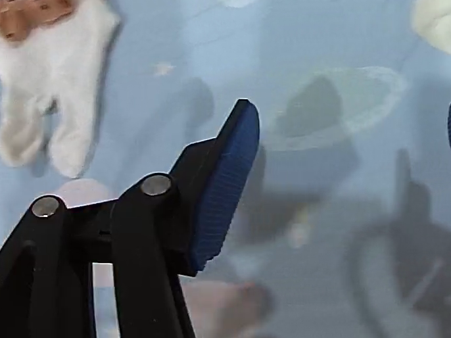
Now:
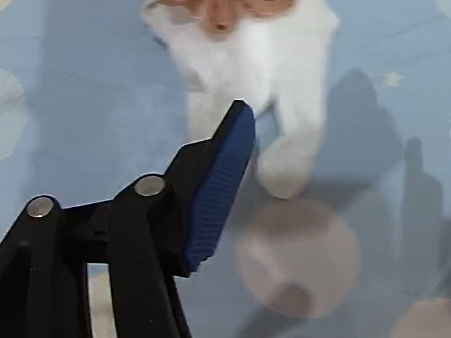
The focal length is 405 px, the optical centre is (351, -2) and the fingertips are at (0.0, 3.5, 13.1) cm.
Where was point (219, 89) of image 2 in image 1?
[15, 89]
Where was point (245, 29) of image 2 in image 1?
[35, 36]
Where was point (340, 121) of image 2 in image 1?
[114, 109]
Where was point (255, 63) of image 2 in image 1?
[42, 64]
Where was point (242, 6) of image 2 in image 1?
[28, 17]
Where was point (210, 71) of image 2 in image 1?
[8, 73]
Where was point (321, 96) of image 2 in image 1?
[94, 88]
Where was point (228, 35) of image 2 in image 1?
[21, 43]
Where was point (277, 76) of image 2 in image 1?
[59, 73]
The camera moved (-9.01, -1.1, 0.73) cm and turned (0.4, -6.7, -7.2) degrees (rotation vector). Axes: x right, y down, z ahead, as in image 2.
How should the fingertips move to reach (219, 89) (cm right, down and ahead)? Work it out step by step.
In image 1: (15, 89)
Lens distortion: too large to triangulate
Depth by eye ~ 14.1 cm
Right of the camera ~ -4.9 cm
Down from the camera ~ 3.4 cm
Offset = (right, down, depth) - fingertips = (-4.9, 3.4, 14.1) - (0.0, 3.5, 13.1) = (-4.9, -0.1, 1.0) cm
Would closing now pinch that exact spot? maybe
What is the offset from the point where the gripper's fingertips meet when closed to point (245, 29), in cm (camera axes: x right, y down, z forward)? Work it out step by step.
In image 1: (35, 36)
Lens distortion: too large to triangulate
Depth by eye ~ 15.6 cm
Right of the camera = (x - centre x) * depth / focal length = (245 - 351) * 15.6 / 405 = -4.1 cm
Down from the camera = (y - centre y) * depth / focal length = (29 - (-2)) * 15.6 / 405 = 1.2 cm
Offset = (right, down, depth) - fingertips = (-4.1, 1.2, 15.6) - (0.0, 3.5, 13.1) = (-4.1, -2.3, 2.5) cm
Would closing now pinch that exact spot? no
